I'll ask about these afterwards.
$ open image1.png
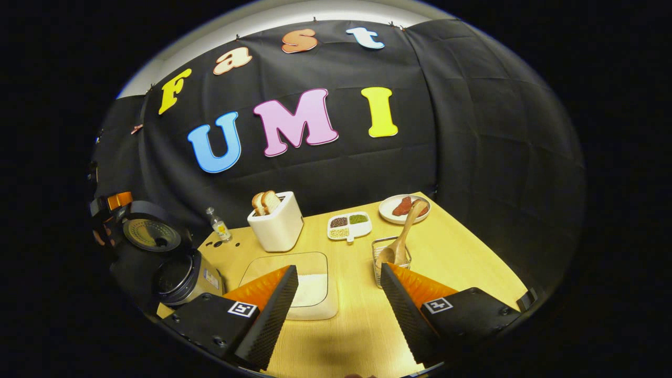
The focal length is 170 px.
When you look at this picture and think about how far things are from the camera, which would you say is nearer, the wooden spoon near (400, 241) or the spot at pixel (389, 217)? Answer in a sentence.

Out of the wooden spoon near (400, 241) and the spot at pixel (389, 217), closest to the camera is the wooden spoon near (400, 241).

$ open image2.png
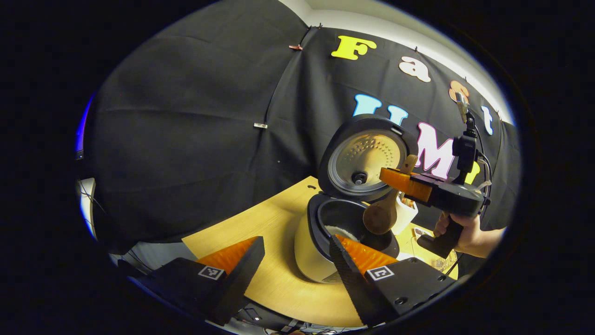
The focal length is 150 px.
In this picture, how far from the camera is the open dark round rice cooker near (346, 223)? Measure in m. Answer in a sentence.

The camera's distance to the open dark round rice cooker near (346, 223) comes out to 0.403 m.

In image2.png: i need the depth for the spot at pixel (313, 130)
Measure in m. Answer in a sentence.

The distance from the camera to the spot at pixel (313, 130) is 0.889 m.

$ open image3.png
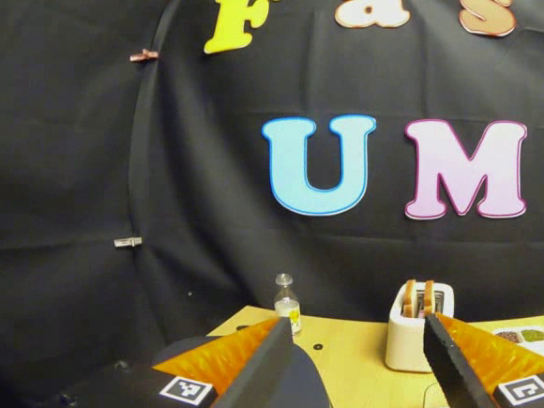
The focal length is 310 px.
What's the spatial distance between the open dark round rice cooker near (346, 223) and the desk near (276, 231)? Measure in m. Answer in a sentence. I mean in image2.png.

The segment joining the open dark round rice cooker near (346, 223) and the desk near (276, 231) has a length of 0.211 m.

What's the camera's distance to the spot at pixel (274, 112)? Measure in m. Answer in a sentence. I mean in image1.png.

The camera depth at the spot at pixel (274, 112) is 0.655 m.

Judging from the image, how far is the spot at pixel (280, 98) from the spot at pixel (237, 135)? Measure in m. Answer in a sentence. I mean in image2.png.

The Euclidean distance from the spot at pixel (280, 98) to the spot at pixel (237, 135) measures 0.409 m.

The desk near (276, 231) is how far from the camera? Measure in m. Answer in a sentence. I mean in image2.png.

The distance from the camera to the desk near (276, 231) is 0.409 m.

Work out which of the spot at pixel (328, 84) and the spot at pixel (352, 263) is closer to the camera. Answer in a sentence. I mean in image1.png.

For the spot at pixel (328, 84) versus the spot at pixel (352, 263), closer to the camera is the spot at pixel (352, 263).

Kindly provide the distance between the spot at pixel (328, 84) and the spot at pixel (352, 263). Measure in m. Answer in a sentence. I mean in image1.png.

The vector from the spot at pixel (328, 84) to the spot at pixel (352, 263) has a length of 0.857 m.

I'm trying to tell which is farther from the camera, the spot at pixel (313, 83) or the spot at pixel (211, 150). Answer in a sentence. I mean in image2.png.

Of the spot at pixel (313, 83) and the spot at pixel (211, 150), the more distant from the viewpoint is the spot at pixel (313, 83).

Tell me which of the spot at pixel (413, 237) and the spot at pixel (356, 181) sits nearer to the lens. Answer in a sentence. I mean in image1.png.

Between the spot at pixel (356, 181) and the spot at pixel (413, 237), the nearer to the camera turns out to be the spot at pixel (413, 237).

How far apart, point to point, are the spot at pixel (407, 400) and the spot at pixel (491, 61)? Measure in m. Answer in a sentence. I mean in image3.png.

distance from the spot at pixel (407, 400) to the spot at pixel (491, 61) is roughly 0.982 m

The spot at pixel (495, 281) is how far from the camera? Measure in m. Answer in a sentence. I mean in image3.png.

Seen from the camera, the spot at pixel (495, 281) lies at a depth of 0.654 m.

